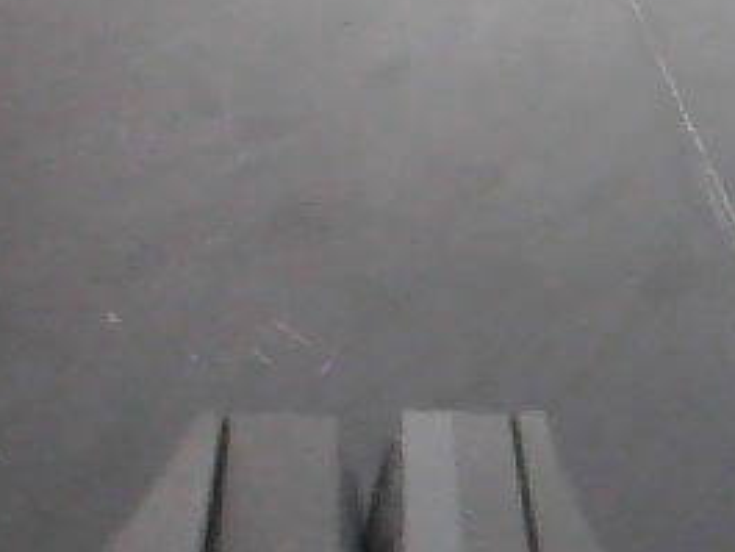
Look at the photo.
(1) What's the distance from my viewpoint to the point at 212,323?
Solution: ~33.6 cm
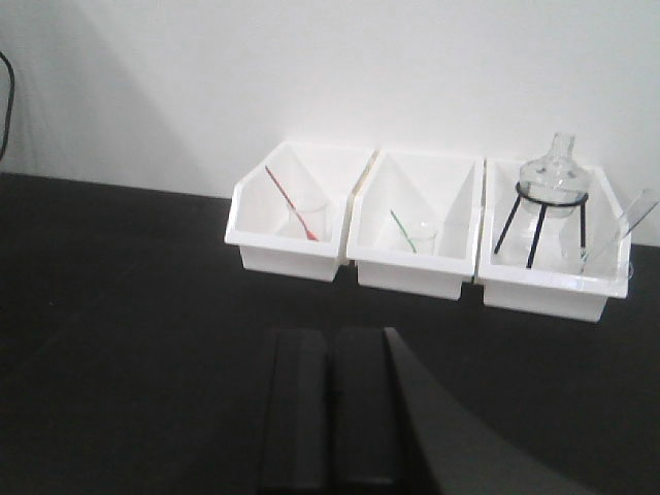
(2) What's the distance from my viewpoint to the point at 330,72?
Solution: ~73.6 cm
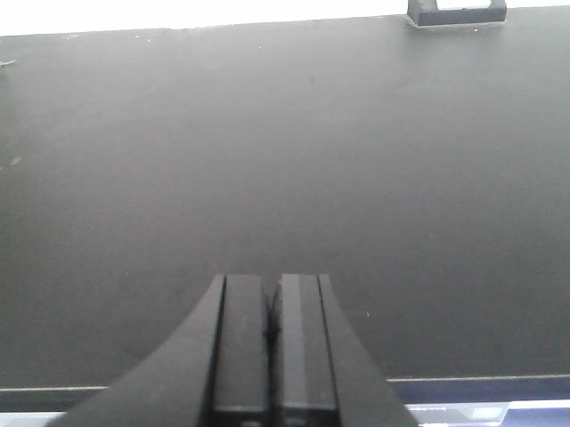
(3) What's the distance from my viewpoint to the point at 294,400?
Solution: ~7.2 cm
